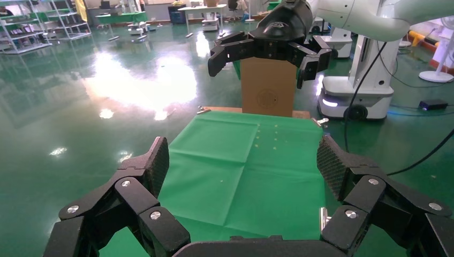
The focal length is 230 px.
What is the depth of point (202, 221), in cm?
63.4
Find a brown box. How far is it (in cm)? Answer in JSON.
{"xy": [269, 75], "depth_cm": 169.4}
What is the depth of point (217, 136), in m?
0.962
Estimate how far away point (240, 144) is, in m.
0.924
